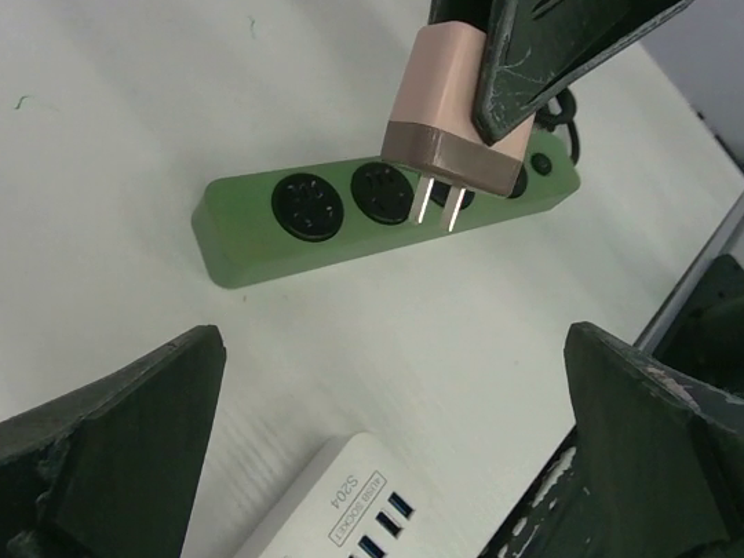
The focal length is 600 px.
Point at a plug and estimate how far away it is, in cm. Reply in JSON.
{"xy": [434, 146], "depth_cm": 17.3}
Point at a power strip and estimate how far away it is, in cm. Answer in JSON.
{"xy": [329, 539], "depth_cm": 23.6}
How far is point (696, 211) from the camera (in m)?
0.51
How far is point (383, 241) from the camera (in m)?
0.32
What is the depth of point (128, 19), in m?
0.32
